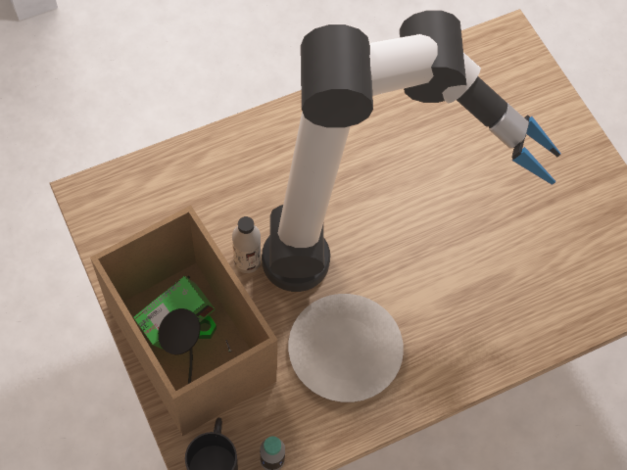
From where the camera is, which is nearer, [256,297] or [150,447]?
[256,297]

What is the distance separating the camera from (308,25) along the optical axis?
3.177 metres

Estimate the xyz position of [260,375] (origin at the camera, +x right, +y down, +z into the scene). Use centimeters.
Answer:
(-9.5, 25.1, 189.5)

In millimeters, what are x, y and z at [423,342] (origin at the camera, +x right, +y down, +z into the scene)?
(211, 206, 2032)

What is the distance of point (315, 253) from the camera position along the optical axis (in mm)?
1960

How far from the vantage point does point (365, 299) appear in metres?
2.049

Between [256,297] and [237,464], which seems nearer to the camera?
[237,464]

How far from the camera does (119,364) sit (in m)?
2.680

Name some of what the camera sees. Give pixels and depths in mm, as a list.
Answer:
- bottle [272,453]: 1825 mm

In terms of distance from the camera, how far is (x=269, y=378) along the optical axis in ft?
6.376

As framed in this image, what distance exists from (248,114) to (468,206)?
50.3cm

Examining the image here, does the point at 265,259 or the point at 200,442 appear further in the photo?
the point at 265,259

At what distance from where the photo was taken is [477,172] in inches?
86.77

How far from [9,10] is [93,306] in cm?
100.7

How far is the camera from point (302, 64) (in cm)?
152.9

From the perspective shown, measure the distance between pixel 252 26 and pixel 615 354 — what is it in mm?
1408

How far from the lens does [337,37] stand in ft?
4.924

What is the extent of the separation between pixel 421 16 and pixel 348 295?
1.955 ft
